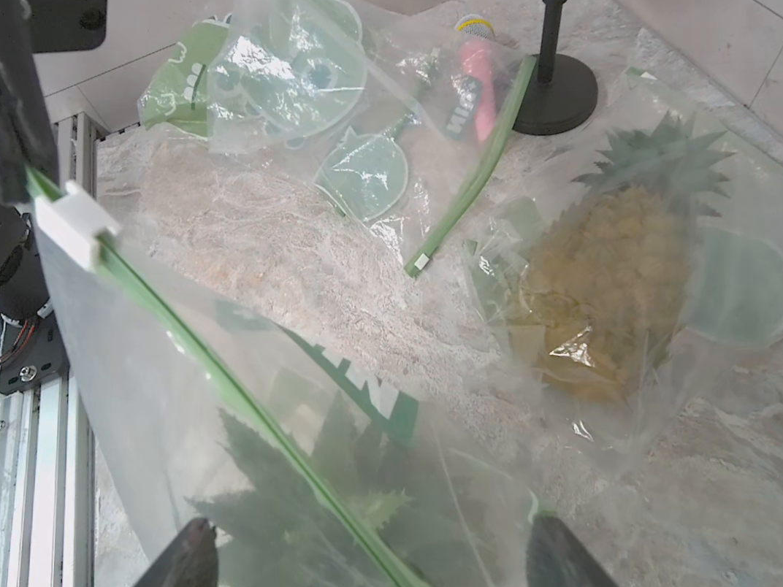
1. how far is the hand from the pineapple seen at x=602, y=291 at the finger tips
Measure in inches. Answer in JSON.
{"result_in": 10.7}
